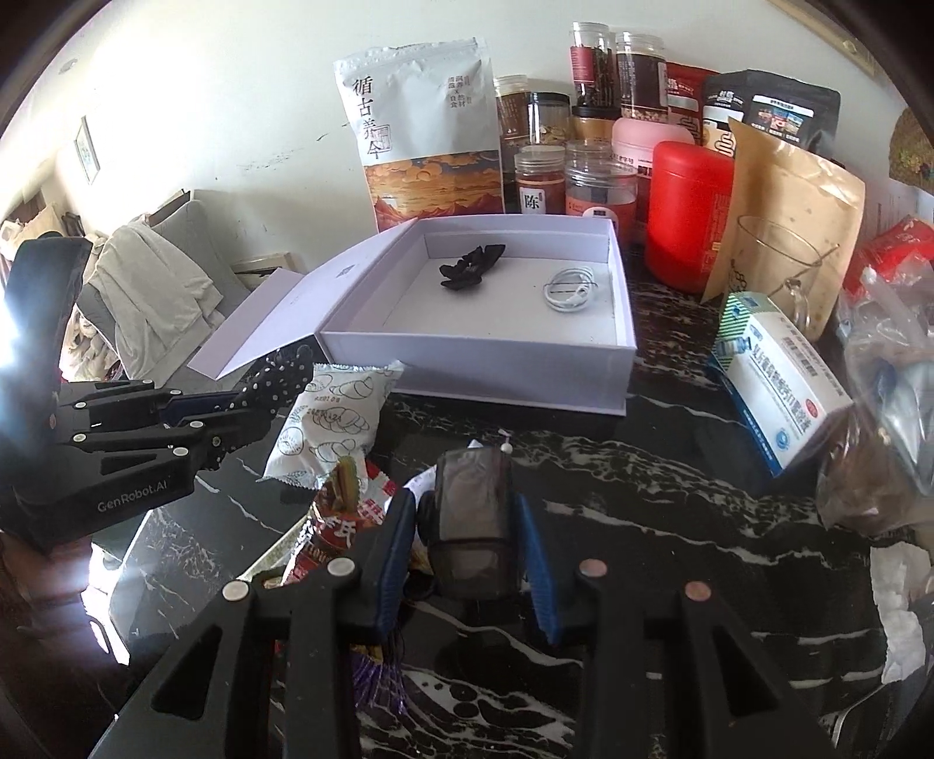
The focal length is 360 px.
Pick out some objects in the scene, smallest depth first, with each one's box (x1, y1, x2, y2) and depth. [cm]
red snack packet: [283, 457, 396, 584]; 15.7 cm
white snack packet: [264, 361, 404, 492]; 22.6 cm
red plastic canister: [645, 142, 734, 293]; 24.4 cm
white snack packet: [334, 38, 503, 232]; 30.4 cm
white cardboard box: [189, 215, 636, 415]; 33.6 cm
white coiled cable: [542, 266, 597, 312]; 33.7 cm
black hair clip: [440, 244, 506, 290]; 36.2 cm

